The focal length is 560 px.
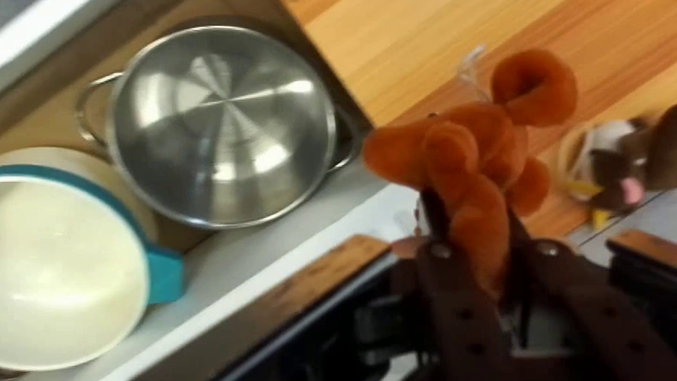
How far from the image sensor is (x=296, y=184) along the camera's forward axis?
0.335 metres

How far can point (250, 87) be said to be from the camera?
0.322 metres

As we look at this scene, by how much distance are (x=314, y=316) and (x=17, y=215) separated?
32.5cm

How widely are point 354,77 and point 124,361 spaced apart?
0.660ft

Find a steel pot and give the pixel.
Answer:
[223,122]

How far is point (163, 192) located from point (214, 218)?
3.3 cm

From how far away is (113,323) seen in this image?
1.150ft

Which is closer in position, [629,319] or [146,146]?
[629,319]

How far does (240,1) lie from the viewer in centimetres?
32.8

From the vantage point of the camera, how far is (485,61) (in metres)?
0.260

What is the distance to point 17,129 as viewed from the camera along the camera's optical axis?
0.347 meters

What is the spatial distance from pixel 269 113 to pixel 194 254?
114 millimetres

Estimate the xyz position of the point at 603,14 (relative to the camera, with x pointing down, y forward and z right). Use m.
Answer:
(-0.083, 0.253, 0.126)

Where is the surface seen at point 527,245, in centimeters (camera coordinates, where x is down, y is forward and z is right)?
(1.3, 13.2, 4.6)

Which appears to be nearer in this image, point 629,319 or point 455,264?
point 629,319

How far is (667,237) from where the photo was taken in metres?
0.258

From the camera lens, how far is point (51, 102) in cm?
34.3

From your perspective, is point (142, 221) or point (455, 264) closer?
point (455, 264)

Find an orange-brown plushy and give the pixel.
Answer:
[464, 144]
